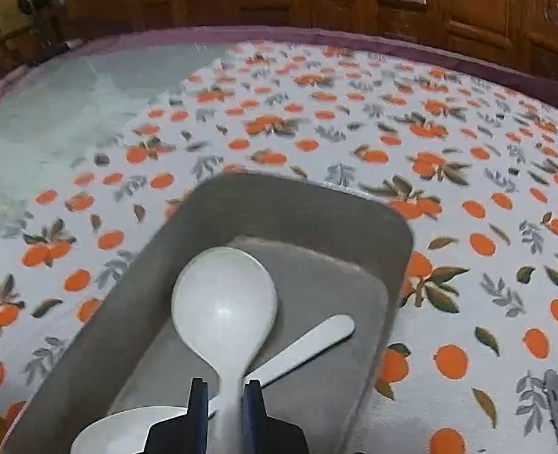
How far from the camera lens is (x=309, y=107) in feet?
1.323

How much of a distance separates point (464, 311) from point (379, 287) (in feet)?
0.186

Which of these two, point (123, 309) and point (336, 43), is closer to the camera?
point (123, 309)

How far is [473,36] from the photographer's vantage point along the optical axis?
93.9 cm

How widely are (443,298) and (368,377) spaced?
0.251ft

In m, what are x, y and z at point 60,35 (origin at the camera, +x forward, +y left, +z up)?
(1.498, 1.022, 1.029)

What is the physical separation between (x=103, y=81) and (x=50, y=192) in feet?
1.132

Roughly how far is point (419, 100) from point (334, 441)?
397mm

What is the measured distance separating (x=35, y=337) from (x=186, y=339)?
11.2 cm

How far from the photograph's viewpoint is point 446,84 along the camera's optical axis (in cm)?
47.3

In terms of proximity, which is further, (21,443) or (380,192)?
(380,192)

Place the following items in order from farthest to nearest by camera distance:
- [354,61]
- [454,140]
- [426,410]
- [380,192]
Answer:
[354,61] > [454,140] > [380,192] > [426,410]

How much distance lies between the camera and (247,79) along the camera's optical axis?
478mm

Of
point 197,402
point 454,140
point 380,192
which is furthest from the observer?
point 454,140

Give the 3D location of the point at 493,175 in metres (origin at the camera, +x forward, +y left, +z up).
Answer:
(0.311, -0.201, 0.056)

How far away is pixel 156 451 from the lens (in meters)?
0.074

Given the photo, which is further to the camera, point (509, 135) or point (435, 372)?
point (509, 135)

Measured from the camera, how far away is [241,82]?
1.552ft

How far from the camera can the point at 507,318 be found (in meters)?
0.201

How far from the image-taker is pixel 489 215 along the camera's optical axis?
0.270 meters

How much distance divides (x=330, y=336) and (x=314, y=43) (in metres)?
0.984

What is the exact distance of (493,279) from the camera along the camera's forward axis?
0.224 metres

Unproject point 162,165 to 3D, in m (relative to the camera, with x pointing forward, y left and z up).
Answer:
(0.332, 0.104, 0.059)
